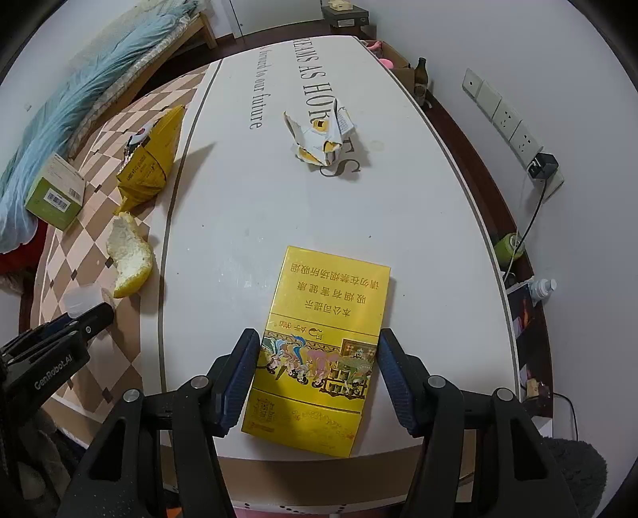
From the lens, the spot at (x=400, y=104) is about 185 mm away.
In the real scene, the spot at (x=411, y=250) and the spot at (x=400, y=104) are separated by 155 mm, point to point.
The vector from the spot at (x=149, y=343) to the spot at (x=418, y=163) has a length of 236 mm.
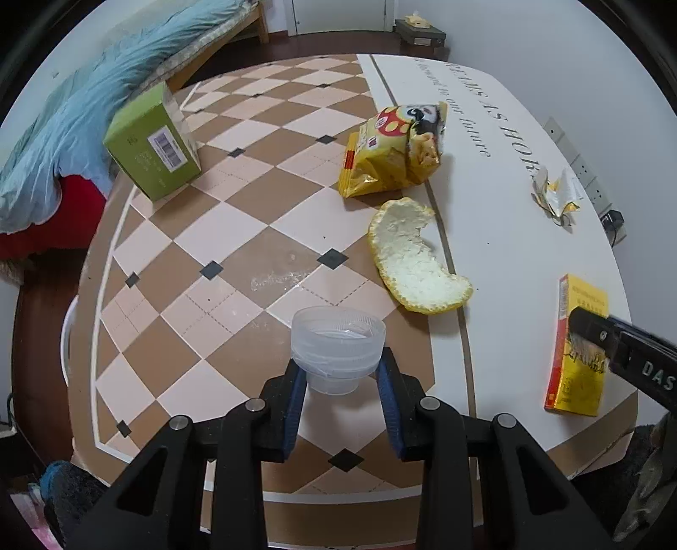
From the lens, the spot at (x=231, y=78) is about 279 mm away.
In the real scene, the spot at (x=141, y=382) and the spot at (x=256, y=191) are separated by 170 mm, point to point.
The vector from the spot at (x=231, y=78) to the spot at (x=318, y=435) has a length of 462 mm.
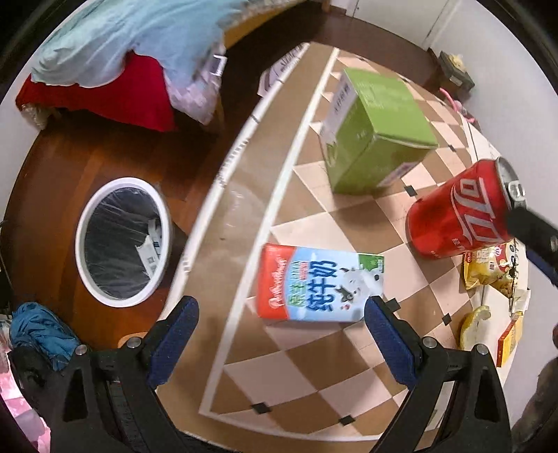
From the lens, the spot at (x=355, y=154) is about 129 mm away.
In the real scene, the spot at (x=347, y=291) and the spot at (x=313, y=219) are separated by 69 mm, point to point.
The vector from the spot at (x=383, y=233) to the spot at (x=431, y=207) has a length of 53 mm.
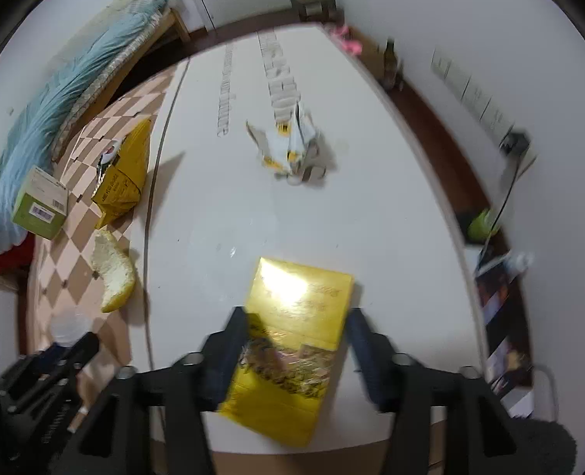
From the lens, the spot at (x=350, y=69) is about 214 mm away.
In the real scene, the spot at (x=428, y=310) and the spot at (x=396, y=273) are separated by 31 mm, point to point.
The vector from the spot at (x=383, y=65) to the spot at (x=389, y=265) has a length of 896 mm.
